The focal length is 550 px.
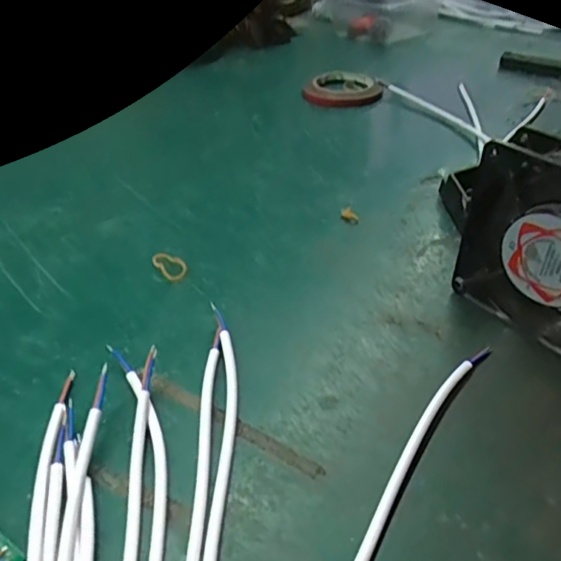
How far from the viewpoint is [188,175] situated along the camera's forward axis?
22.47 inches

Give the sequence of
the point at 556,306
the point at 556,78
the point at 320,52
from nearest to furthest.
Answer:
the point at 556,306 < the point at 556,78 < the point at 320,52

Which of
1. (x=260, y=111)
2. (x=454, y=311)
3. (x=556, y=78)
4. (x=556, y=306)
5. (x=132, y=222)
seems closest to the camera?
(x=556, y=306)

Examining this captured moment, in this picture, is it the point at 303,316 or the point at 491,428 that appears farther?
the point at 303,316

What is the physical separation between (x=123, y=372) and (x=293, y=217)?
222mm

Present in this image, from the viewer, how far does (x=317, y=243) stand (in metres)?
0.462

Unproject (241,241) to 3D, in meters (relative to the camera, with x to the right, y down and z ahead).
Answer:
(-0.033, -0.033, 0.465)

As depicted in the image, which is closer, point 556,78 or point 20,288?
point 20,288

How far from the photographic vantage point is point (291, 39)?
1010 millimetres

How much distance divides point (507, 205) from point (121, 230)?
315mm

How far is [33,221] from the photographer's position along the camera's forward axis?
49.9cm

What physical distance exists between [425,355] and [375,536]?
13.3 centimetres

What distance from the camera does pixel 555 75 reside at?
838 millimetres

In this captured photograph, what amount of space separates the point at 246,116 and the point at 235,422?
482 mm

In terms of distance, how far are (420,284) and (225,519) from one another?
0.761 ft

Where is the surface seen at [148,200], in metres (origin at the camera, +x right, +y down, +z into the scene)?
(-0.128, -0.078, 0.528)

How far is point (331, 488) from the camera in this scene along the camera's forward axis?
0.283m

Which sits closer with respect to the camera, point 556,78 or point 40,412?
point 40,412

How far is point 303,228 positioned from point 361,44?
655 millimetres

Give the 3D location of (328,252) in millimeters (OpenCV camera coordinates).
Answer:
(40, -24, 454)

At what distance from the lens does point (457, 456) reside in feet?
0.988

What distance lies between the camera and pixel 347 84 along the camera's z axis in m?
0.788

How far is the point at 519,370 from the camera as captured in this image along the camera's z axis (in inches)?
13.73
